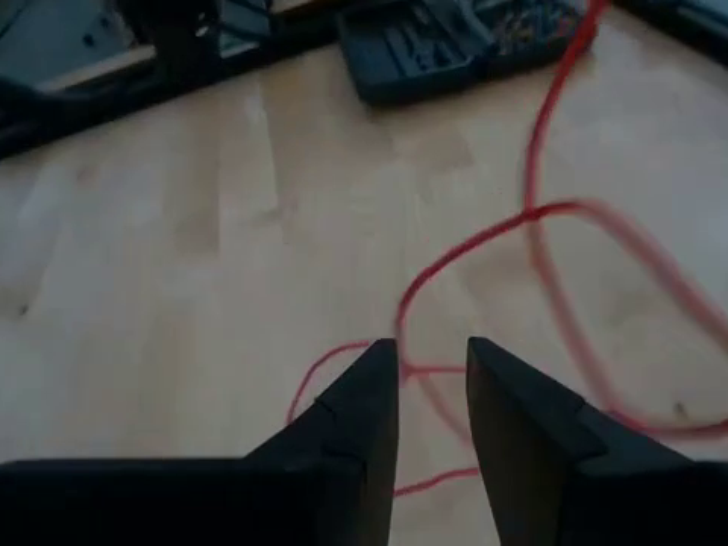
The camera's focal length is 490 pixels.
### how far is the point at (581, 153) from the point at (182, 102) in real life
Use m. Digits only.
0.369

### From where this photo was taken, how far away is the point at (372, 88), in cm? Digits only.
35.9

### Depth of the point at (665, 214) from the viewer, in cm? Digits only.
24.2

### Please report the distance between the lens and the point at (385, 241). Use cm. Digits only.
28.0

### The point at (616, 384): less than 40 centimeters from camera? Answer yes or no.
Yes.

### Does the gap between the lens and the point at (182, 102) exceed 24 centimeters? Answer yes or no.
Yes.

